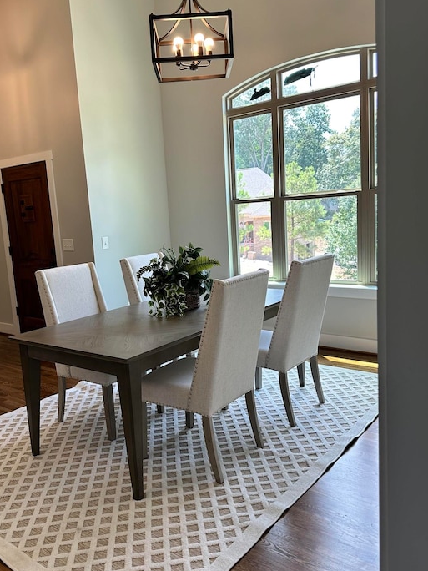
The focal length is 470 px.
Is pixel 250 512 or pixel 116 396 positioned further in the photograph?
pixel 116 396

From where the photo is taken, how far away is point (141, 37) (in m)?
5.03

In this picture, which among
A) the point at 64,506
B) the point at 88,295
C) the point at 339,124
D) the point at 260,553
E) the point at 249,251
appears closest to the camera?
the point at 260,553

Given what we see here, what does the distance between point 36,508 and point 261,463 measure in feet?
3.82

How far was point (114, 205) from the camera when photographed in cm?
485

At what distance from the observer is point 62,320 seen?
3072mm

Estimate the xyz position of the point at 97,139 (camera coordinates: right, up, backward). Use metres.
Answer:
(-1.15, 1.44, -4.62)

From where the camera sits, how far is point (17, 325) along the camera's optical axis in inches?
222

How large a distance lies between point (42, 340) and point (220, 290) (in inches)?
41.1

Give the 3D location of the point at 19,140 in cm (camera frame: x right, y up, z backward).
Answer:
(-213, 159, -511)

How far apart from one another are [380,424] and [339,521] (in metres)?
1.65

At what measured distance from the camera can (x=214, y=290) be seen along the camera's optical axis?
2177 mm

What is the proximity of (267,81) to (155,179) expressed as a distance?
1.57 m

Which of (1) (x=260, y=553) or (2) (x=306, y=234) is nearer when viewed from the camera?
(1) (x=260, y=553)

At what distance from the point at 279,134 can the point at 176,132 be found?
1249 millimetres

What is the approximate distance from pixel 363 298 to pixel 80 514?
306cm

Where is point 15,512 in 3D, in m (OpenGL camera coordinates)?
(-0.95, -1.09, -2.24)

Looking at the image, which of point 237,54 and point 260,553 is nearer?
point 260,553

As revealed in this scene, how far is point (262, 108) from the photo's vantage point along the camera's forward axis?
186 inches

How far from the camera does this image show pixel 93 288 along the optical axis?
11.1 ft

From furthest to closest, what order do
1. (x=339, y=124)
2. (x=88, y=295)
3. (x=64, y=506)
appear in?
(x=339, y=124)
(x=88, y=295)
(x=64, y=506)

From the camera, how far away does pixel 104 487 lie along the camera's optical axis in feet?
7.92

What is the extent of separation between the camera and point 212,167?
5.04m
